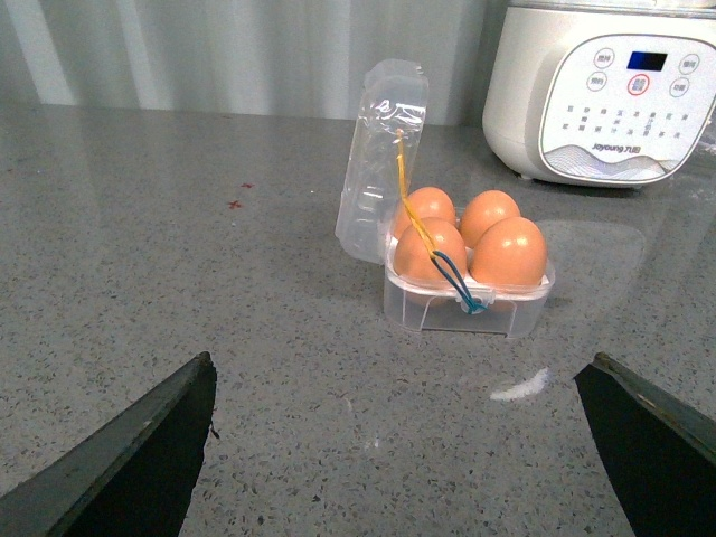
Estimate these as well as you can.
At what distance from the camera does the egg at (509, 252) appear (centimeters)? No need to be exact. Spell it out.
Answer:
twenty-four centimetres
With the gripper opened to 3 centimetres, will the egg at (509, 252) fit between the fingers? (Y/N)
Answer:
N
